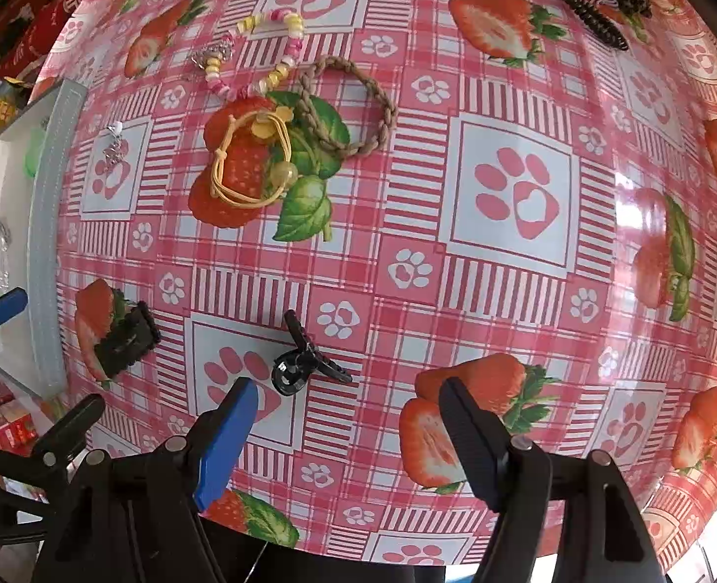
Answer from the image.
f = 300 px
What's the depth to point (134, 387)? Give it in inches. 6.5 inches, roughly.
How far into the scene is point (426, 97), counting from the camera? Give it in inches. The camera is 5.1 inches from point (426, 97).
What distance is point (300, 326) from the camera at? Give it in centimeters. About 13.6 centimeters.
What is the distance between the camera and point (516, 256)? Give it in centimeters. The depth is 13.2 centimeters.
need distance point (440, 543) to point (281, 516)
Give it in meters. I'd say 0.112 meters.
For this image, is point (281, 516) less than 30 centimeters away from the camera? yes
